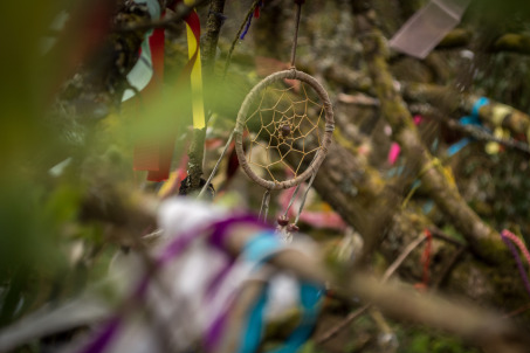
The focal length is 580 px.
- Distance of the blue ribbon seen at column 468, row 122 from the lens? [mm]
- It's about 684 millimeters away.
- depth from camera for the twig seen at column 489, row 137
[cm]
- 64.2 centimeters or so.
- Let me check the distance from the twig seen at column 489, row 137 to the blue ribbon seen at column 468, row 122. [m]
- That's roughly 0.049 meters.
